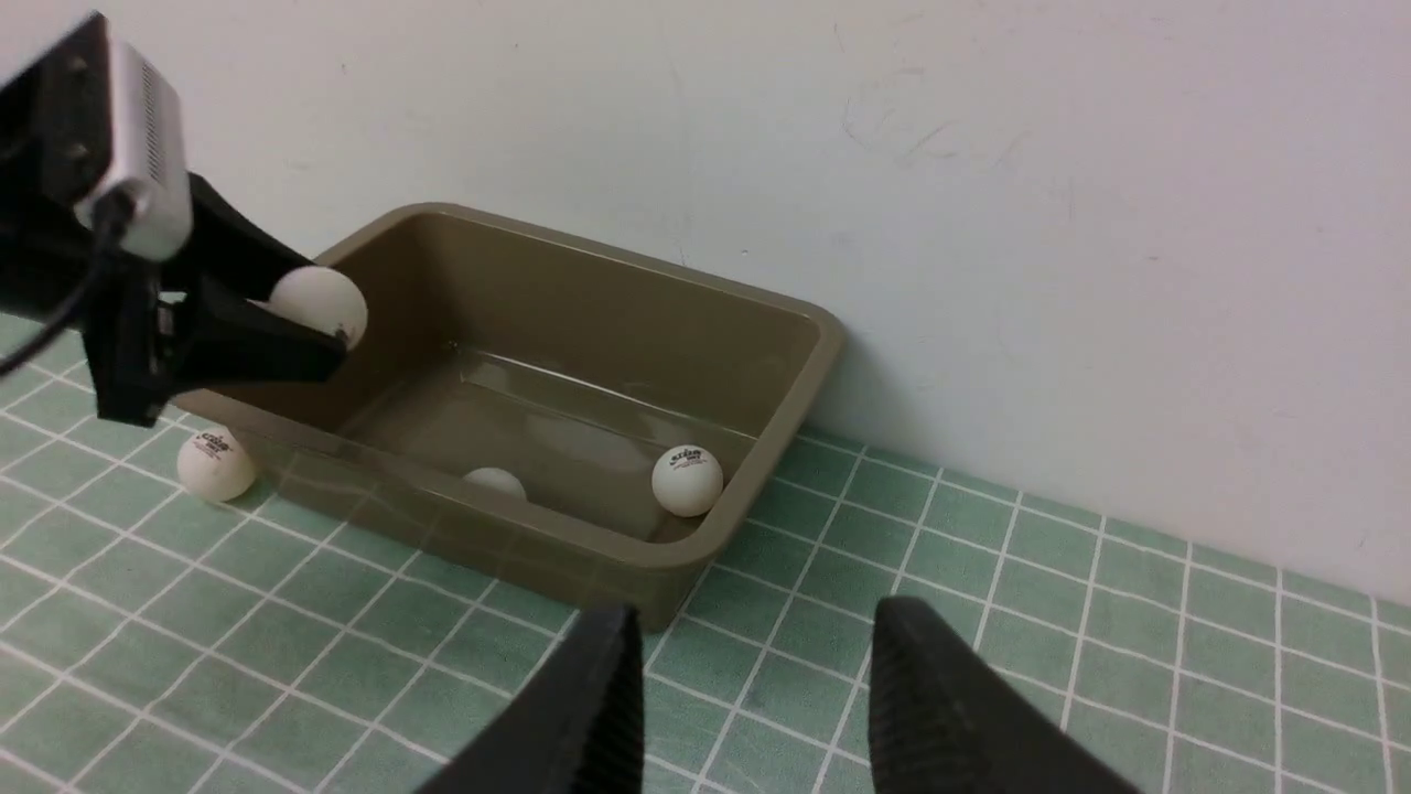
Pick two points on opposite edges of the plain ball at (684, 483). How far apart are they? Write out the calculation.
True size ~ 4.0 cm
Edges: (662, 506), (713, 455)
Size in the image = sqrt((713 - 662)**2 + (506 - 455)**2) = 72 px
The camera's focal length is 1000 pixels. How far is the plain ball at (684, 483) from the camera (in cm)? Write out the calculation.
Depth = focal length * true size / size in the image = 1000 * 4.0 / 72 = 55.6 cm
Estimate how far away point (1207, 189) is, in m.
0.467
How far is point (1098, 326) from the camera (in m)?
0.527
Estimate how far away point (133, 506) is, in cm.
54.8
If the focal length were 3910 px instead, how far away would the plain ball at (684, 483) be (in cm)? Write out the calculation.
Depth = focal length * true size / size in the image = 3910 * 4.0 / 72 = 217.2 cm
